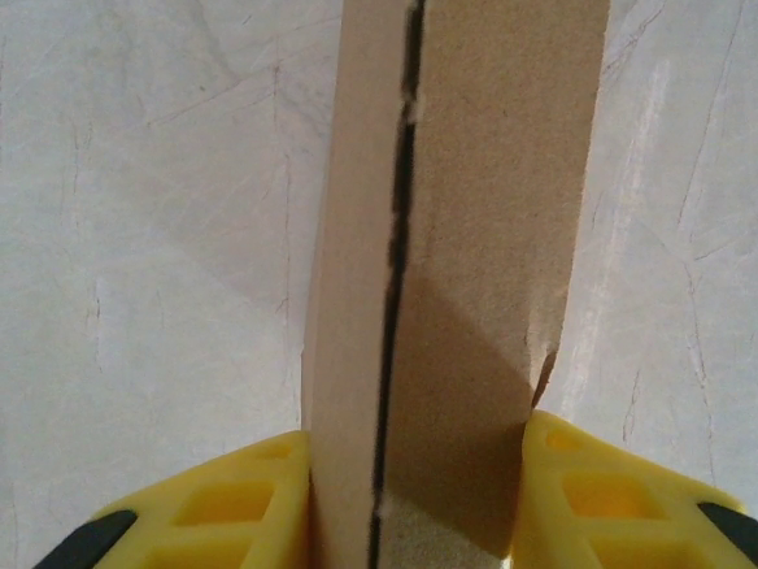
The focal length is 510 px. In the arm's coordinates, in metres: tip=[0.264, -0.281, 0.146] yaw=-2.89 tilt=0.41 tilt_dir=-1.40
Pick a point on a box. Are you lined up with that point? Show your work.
Box: pixel (471, 43)
Spot straight below the gripper: (412, 451)
Error right in the picture ≈ 0.007 m
Error up in the picture ≈ 0.064 m
Picture right, in the arm's axes = (cos(yaw), sin(yaw)) = (cos(-2.89), sin(-2.89)) = (-0.969, -0.249)
Picture up, in the arm's axes = (-sin(yaw), cos(yaw)) = (0.249, -0.969)
Move = error right × picture right + error up × picture up = 0.007 × (-0.969, -0.249) + 0.064 × (0.249, -0.969) = (0.009, -0.064) m
Target = tip + move = (0.264, -0.281) + (0.009, -0.064) = (0.273, -0.345) m
Distance to move = √(0.009² + (-0.064)²) = 0.065 m
Lined up (within 0.02 m)? 0.065 ≥ 0.02, so no
